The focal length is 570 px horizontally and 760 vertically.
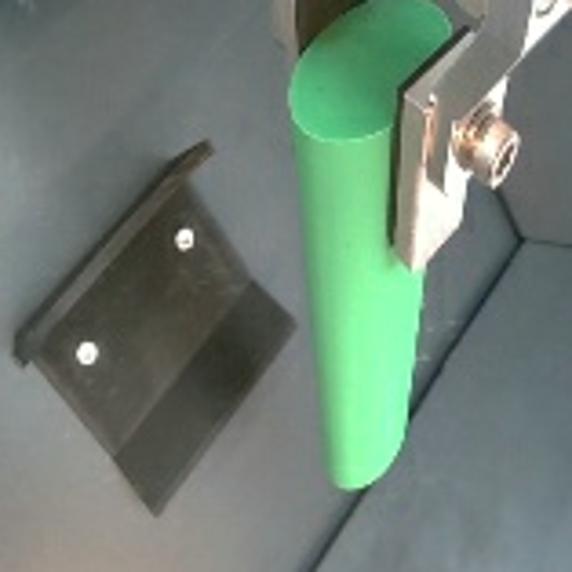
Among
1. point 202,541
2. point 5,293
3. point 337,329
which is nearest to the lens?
point 337,329

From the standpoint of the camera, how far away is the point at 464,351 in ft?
1.478

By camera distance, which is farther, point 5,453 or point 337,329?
point 5,453

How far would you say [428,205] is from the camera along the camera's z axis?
0.121 m

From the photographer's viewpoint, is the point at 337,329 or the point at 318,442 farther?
the point at 318,442

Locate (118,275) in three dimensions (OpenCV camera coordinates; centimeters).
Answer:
(-9.8, -0.5, 34.8)

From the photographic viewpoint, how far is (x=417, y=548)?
1.313 feet

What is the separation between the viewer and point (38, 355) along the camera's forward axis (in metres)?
0.333

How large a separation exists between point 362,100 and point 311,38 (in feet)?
0.080

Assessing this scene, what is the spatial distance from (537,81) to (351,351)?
0.344 m

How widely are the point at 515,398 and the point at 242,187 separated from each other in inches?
9.56

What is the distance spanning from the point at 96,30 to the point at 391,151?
0.278m

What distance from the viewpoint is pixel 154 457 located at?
34.4 centimetres

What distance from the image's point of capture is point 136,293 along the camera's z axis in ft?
1.157

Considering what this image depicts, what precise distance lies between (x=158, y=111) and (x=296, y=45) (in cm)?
24.3

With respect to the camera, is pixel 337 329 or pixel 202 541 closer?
pixel 337 329

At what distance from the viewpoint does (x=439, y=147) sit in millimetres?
108

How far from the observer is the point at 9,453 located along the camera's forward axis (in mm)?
334

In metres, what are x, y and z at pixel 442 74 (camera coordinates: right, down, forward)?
(0.031, -0.031, 0.109)

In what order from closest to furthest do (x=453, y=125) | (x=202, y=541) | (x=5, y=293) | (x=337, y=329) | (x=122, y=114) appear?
(x=453, y=125)
(x=337, y=329)
(x=5, y=293)
(x=122, y=114)
(x=202, y=541)

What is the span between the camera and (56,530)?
13.59 inches

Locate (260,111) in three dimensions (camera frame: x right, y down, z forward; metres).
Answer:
(-0.016, -0.089, 0.389)

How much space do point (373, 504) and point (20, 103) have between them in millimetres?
301
